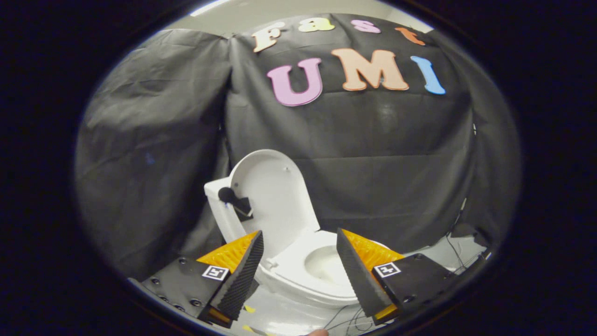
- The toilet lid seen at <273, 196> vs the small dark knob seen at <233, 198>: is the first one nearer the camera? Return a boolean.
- False
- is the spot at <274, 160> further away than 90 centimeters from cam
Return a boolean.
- False
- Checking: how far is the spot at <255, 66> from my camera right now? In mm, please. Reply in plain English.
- The camera is separated from the spot at <255, 66> by 663 millimeters.
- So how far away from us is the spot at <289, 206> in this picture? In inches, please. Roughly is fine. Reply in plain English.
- The spot at <289, 206> has a depth from the camera of 22 inches.
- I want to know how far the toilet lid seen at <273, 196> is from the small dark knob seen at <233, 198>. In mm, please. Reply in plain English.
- In the real scene, the toilet lid seen at <273, 196> and the small dark knob seen at <233, 198> are separated by 171 millimeters, point to point.
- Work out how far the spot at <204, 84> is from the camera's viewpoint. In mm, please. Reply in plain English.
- Along the camera's viewing axis, the spot at <204, 84> is 559 millimeters out.
